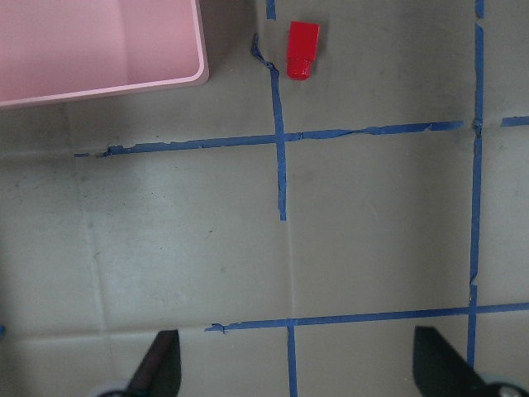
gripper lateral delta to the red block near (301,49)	1.0 inches right.
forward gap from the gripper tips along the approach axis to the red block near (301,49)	10.9 inches.
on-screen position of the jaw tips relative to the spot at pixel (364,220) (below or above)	Below.
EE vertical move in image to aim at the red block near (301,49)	Up.
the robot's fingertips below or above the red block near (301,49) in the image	Below.
